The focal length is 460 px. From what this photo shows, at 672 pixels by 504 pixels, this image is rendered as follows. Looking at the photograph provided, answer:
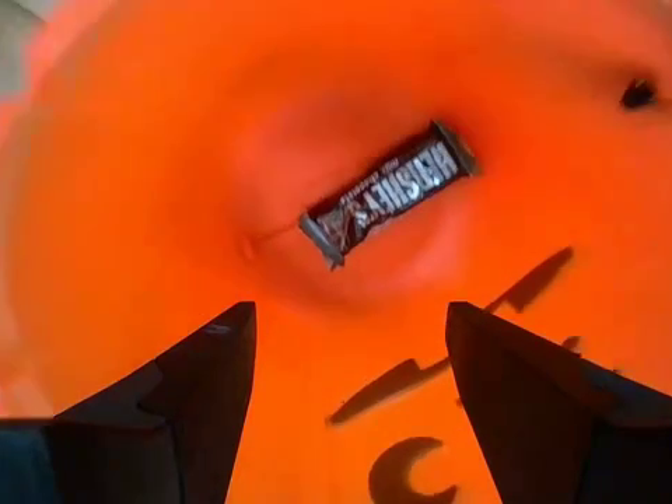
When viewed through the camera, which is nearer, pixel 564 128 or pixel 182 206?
pixel 564 128

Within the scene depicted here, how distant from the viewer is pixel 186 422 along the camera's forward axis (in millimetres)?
62

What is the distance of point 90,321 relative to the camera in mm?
128

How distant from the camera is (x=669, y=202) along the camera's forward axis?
0.364ft

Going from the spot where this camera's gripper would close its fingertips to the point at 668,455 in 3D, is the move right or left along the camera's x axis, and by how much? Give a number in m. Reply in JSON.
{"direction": "right", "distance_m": 0.029}

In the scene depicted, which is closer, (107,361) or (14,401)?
(14,401)

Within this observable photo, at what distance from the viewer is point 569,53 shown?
0.336 feet

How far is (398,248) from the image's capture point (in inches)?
8.84

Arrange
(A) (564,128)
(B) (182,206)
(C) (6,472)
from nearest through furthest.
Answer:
(C) (6,472)
(A) (564,128)
(B) (182,206)

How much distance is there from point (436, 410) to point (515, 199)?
94 mm

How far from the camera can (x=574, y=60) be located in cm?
10.4

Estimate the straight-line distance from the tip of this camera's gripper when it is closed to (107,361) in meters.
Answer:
0.080

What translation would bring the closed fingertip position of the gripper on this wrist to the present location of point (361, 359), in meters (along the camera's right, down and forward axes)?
(0.006, 0.034, 0.113)

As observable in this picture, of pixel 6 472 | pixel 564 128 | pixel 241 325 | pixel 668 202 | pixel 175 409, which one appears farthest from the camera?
pixel 564 128

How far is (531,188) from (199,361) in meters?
0.150

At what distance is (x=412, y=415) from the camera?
192 millimetres

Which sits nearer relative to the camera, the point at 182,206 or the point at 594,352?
the point at 594,352

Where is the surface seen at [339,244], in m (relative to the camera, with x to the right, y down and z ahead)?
(0.001, -0.004, 0.222)

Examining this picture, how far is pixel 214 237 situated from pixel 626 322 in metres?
0.161

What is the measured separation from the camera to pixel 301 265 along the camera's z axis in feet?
0.750

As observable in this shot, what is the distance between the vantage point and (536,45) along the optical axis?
10.7cm

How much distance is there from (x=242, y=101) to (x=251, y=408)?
12.4 centimetres

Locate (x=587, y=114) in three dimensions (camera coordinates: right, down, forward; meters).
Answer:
(0.064, -0.035, 0.118)

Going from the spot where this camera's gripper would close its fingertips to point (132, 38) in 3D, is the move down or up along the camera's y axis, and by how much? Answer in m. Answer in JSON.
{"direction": "up", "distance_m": 0.058}

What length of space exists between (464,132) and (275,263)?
107 millimetres

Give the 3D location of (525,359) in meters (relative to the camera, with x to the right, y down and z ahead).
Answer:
(0.031, 0.018, 0.076)

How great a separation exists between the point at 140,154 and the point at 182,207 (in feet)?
0.168
